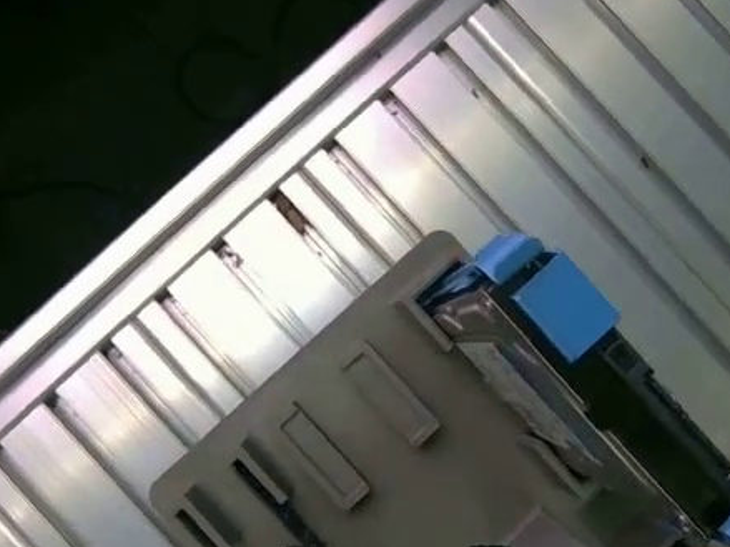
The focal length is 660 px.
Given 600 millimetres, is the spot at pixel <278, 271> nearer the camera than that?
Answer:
Yes.
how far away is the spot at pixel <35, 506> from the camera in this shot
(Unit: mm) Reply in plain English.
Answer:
That's 333 millimetres.
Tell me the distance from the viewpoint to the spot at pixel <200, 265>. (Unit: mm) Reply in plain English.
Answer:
Its depth is about 347 millimetres.
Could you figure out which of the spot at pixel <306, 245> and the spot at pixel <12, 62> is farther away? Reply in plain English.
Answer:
The more distant is the spot at pixel <12, 62>.
